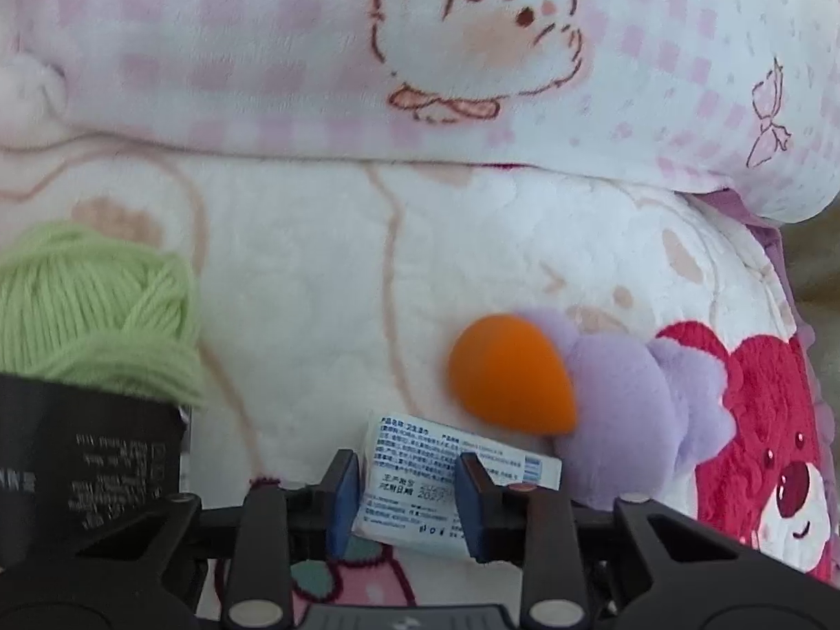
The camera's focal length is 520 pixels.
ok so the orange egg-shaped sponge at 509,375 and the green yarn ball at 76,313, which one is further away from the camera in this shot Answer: the orange egg-shaped sponge
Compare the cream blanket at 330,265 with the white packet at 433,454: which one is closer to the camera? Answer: the white packet
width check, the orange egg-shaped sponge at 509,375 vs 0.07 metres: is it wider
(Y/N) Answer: N
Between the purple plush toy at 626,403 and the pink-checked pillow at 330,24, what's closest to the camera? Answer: the pink-checked pillow
